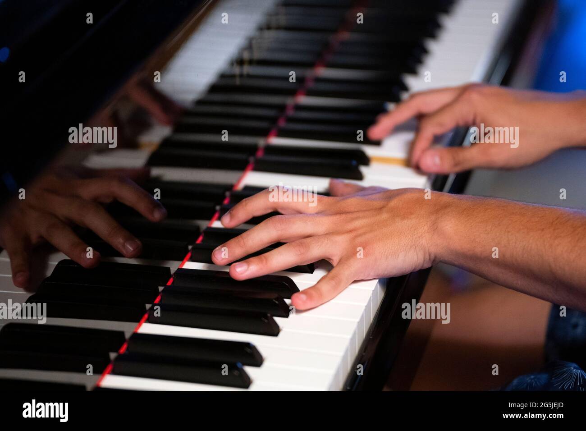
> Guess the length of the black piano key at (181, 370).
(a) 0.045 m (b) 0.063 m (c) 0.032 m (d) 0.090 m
(d) 0.090 m
